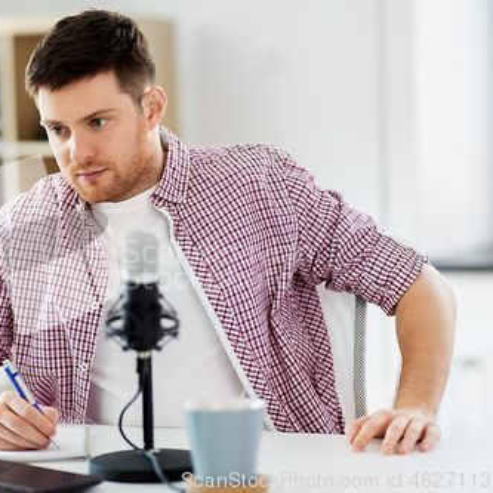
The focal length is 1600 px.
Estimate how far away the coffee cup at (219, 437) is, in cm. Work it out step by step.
Edges: (224, 398), (224, 487)
Real span across the view ≈ 8.6 cm
Apparent span = 487 - 398 = 89 px
Distance from the camera = focal length · real span / apparent span = 1600 · 8.6 / 89 = 154.6 cm
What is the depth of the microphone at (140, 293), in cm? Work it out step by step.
Edges: (155, 235), (126, 351)
Real span across the view ≈ 12.1 cm
Apparent span = √((155 - 126)² + (351 - 235)²) = 120 px
Distance from the camera = focal length · real span / apparent span = 1600 · 12.1 / 120 = 161.3 cm
